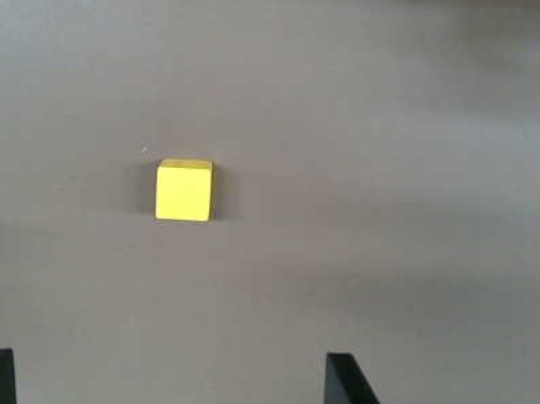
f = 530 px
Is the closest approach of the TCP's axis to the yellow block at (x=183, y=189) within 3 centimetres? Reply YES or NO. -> YES
